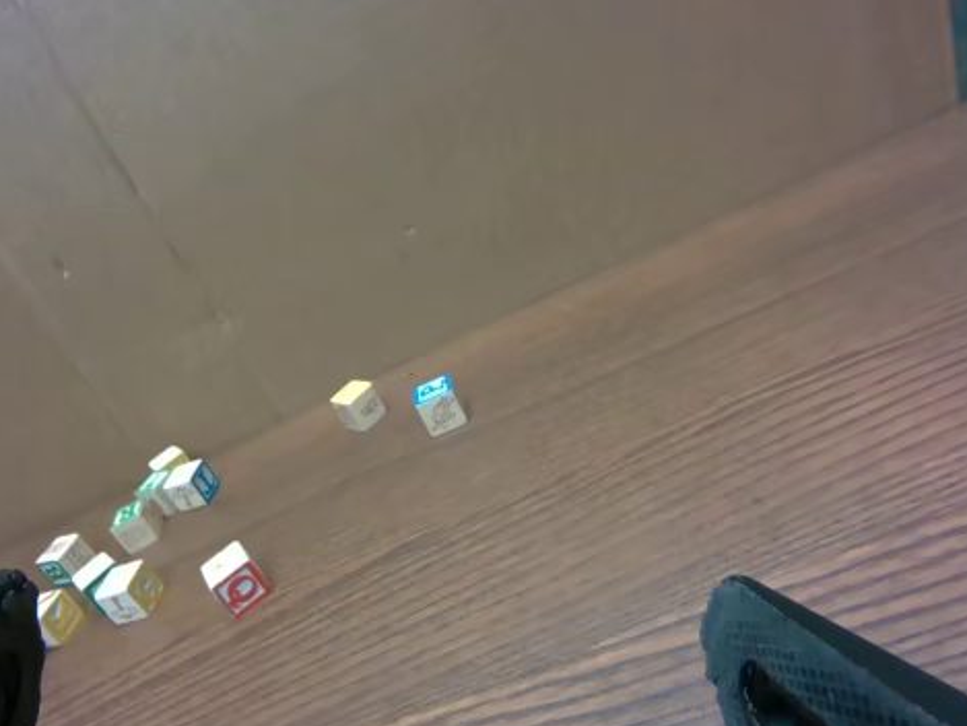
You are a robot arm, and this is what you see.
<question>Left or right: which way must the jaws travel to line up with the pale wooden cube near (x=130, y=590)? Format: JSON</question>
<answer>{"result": "left"}</answer>
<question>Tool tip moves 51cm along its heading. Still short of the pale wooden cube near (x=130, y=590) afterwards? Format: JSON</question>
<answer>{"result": false}</answer>
